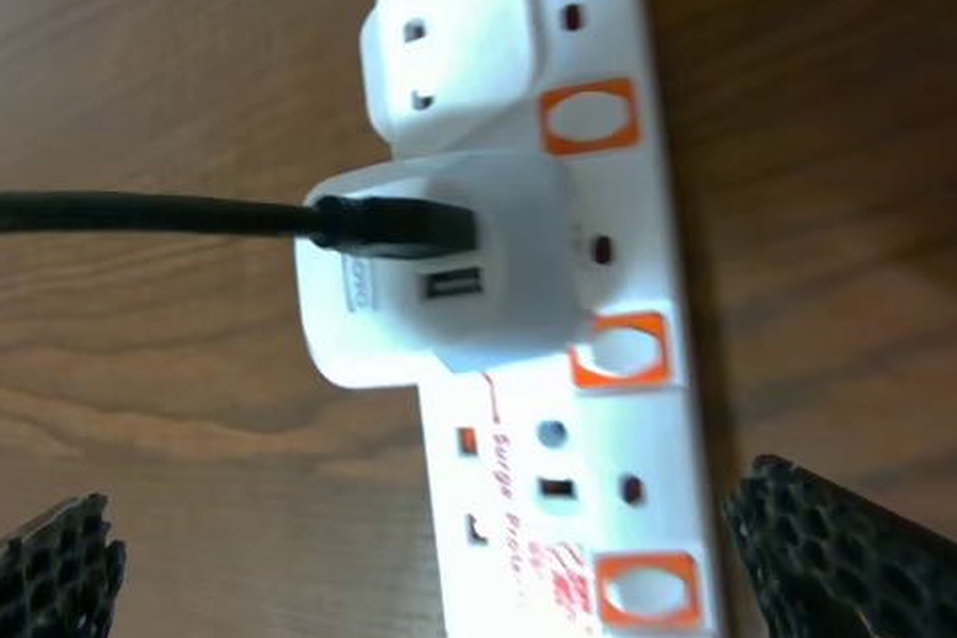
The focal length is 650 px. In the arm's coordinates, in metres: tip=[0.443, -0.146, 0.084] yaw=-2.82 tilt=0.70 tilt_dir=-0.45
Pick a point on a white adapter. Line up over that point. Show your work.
White adapter: at (535, 341)
Spot straight below the gripper: (543, 456)
Error right in the image ~ 0.007 m
Error up in the image ~ 0.027 m
Image right, in the arm's axes = (cos(yaw), sin(yaw)) = (cos(-2.82), sin(-2.82)) = (-0.949, -0.316)
Image up, in the arm's axes = (-sin(yaw), cos(yaw)) = (0.316, -0.949)
Move = error right * image right + error up * image up = 0.007 * (-0.949, -0.316) + 0.027 * (0.316, -0.949) = (0.002, -0.028) m
Goal = tip + move = (0.443, -0.146) + (0.002, -0.028) = (0.445, -0.174) m
Length of the move = sqrt(0.002**2 + (-0.028)**2) = 0.028 m
Lined up before the move (within 0.02 m)? 0.028 >= 0.02, so no
